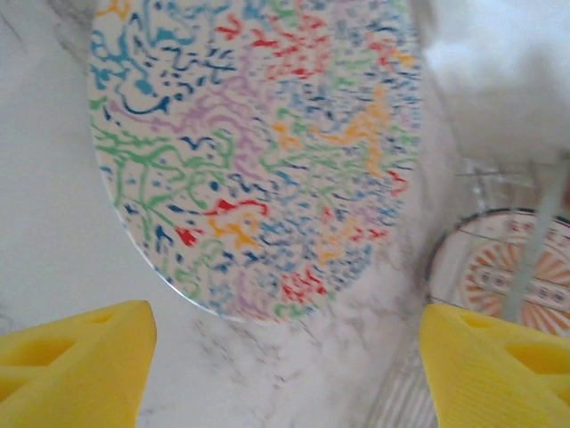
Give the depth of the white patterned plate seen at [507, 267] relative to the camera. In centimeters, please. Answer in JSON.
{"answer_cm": 36.1}
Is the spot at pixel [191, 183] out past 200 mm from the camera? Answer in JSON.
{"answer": false}
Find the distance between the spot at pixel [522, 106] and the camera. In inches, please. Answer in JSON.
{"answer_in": 12.7}
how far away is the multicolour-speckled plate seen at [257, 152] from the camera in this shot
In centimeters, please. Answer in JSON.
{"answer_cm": 19.8}
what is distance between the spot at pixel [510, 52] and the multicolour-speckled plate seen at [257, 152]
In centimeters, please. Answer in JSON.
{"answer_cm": 24.0}
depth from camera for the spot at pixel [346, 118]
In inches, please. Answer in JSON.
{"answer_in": 9.6}
